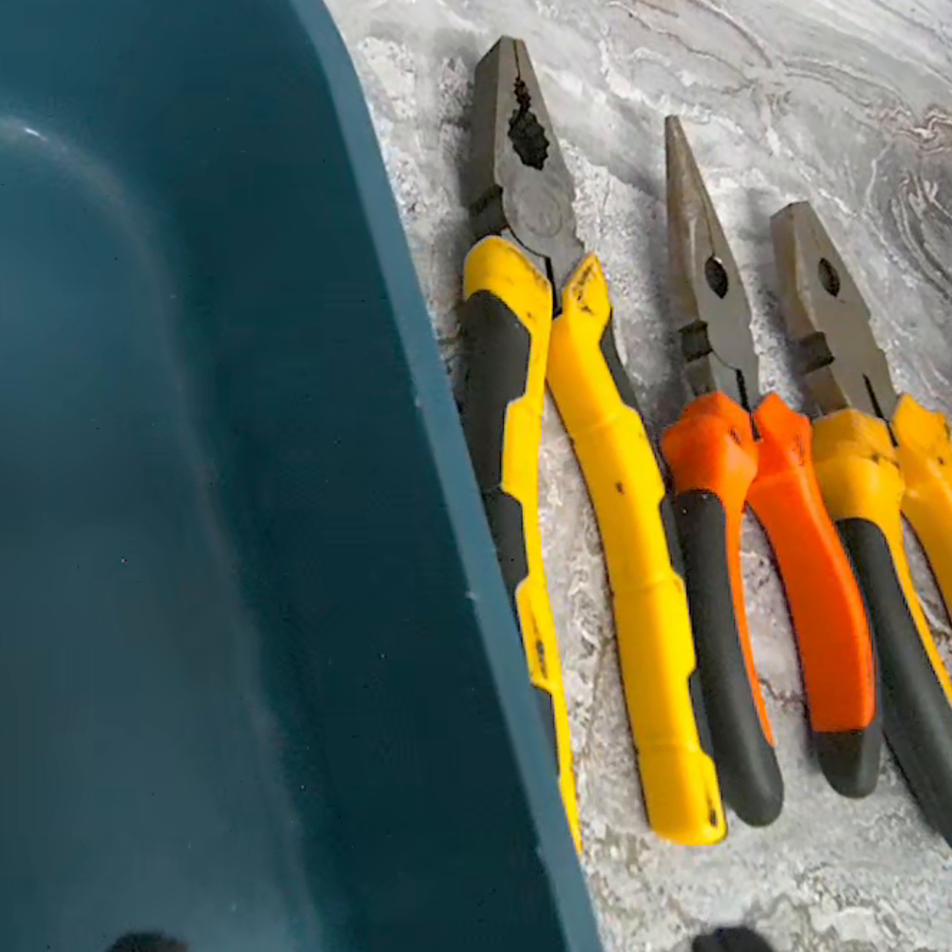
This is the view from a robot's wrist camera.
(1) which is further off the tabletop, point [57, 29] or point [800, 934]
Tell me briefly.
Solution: It's point [57, 29].
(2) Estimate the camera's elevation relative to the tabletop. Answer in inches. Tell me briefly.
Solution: The camera is at 6.8 inches.
